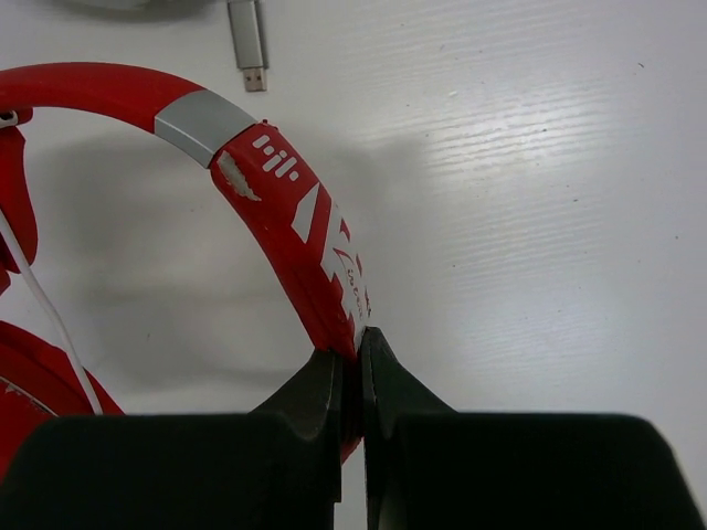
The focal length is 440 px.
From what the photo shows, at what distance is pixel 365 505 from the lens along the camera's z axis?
6.1 centimetres

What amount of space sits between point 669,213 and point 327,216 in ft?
0.74

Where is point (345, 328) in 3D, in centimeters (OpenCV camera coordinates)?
(-0.4, 1.5, 11.2)

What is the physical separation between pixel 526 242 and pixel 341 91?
0.452 ft

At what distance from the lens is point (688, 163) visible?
0.24 metres

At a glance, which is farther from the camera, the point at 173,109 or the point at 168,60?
the point at 168,60

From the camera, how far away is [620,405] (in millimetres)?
272

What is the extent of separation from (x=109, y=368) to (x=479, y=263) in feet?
0.86

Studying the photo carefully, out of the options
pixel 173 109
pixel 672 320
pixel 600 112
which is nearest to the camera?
pixel 173 109

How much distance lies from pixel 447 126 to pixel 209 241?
6.32 inches

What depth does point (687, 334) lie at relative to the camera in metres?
0.26

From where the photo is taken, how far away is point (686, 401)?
0.875 feet

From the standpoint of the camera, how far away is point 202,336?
0.949ft

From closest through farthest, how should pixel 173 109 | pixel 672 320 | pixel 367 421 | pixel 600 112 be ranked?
1. pixel 367 421
2. pixel 173 109
3. pixel 600 112
4. pixel 672 320

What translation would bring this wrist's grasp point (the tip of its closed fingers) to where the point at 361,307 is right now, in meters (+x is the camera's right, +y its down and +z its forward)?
(0.003, -0.011, -0.025)

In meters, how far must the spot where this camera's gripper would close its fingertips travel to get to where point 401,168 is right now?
0.13

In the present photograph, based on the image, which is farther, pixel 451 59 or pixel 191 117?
pixel 451 59

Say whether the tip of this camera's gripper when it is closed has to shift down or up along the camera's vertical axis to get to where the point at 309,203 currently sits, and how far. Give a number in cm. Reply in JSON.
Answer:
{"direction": "up", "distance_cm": 3.8}

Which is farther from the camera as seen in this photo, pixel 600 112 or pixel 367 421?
pixel 600 112

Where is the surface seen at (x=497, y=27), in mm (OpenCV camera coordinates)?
(73, -130, 230)

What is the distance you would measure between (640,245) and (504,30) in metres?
0.14

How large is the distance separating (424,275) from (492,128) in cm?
9.2

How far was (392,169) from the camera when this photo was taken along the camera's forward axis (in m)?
0.25

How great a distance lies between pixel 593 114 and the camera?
23.5 cm

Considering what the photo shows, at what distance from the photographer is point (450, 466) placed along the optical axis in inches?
1.23

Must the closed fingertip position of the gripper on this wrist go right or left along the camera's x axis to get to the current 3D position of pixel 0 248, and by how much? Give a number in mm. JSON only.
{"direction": "left", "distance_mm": 115}

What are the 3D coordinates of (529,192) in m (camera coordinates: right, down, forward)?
(0.096, -0.045, 0.248)
